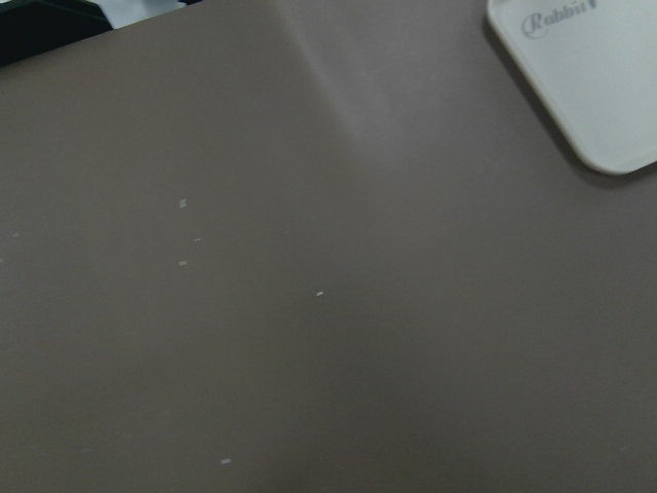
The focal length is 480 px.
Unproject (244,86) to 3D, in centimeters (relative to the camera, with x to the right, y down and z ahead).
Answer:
(-8.0, -15.4, 45.3)

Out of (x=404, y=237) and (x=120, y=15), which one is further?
(x=120, y=15)

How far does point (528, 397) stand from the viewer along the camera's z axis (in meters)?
0.37

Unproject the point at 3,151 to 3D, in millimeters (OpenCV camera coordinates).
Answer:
(-300, -90, 438)

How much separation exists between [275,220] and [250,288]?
6.3 cm

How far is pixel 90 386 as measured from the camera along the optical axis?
379 mm

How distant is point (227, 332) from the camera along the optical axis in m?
0.39

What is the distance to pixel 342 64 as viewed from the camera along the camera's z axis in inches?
18.06

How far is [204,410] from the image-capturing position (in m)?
0.37

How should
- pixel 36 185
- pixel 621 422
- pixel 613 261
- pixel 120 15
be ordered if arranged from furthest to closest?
1. pixel 120 15
2. pixel 36 185
3. pixel 613 261
4. pixel 621 422

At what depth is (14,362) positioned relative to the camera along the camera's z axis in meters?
0.39

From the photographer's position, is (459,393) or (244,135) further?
(244,135)

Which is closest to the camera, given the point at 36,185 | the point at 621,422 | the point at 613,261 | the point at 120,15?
the point at 621,422

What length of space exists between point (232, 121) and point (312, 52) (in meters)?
0.10

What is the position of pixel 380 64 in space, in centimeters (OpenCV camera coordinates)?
(4.9, -17.7, 45.8)

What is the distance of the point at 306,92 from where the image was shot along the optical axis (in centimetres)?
45.0

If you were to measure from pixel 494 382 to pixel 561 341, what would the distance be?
6.5 centimetres

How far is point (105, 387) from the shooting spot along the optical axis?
37.8 cm

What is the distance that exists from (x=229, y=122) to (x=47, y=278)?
20.7 cm

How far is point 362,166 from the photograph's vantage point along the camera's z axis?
42.8 cm

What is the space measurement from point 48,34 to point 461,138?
40.4 cm

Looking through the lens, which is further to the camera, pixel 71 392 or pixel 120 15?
pixel 120 15

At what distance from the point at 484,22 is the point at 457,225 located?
216mm
